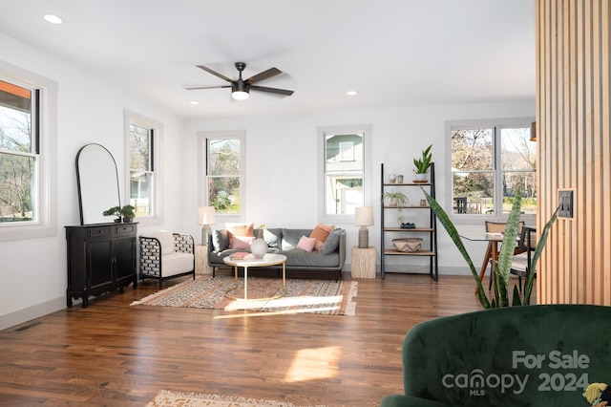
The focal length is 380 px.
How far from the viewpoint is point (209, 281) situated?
570 centimetres

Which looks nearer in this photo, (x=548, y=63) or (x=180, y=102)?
(x=548, y=63)

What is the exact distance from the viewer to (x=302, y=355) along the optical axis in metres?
2.89

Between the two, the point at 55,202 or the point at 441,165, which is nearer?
the point at 55,202

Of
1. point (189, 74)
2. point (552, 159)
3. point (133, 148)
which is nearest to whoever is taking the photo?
point (552, 159)

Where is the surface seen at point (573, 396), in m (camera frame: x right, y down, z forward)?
(0.78, 0.56, 1.10)

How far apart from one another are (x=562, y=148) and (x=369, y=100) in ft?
14.6

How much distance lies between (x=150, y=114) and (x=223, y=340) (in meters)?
4.24

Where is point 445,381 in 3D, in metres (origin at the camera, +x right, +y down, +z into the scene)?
(0.43, 0.55, 1.16)

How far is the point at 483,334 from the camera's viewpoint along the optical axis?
46.1 inches

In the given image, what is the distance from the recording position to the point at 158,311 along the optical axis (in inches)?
161

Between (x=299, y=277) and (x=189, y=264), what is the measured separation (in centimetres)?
171

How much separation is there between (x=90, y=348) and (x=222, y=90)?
3653 millimetres

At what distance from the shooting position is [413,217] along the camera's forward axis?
635 centimetres

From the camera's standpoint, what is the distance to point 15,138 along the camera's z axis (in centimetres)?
389

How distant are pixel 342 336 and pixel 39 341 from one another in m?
2.59

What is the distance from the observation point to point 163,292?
4.92m

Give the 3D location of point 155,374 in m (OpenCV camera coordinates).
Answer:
(-1.03, 1.17, 2.60)

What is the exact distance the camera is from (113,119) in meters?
5.19

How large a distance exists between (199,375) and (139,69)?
3666mm

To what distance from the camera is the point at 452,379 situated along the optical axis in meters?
1.16

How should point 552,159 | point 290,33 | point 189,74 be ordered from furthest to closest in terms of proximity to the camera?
point 189,74
point 290,33
point 552,159

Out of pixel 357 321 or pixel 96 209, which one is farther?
pixel 96 209
